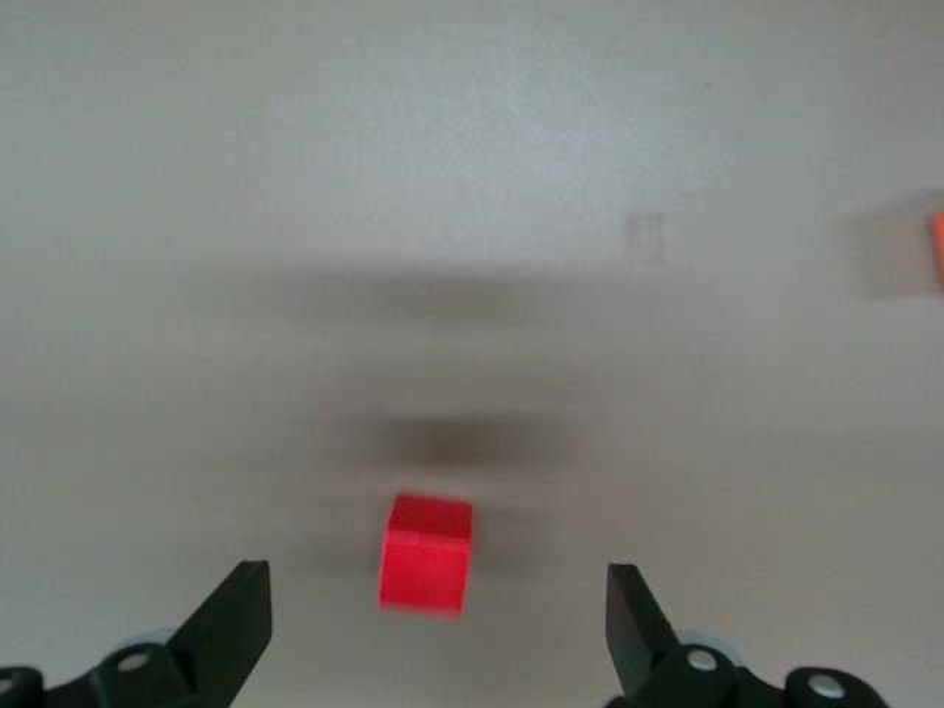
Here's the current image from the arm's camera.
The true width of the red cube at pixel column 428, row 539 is 0.046 m.
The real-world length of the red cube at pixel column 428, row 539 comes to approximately 0.065 m.
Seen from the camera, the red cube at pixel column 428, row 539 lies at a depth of 0.308 m.
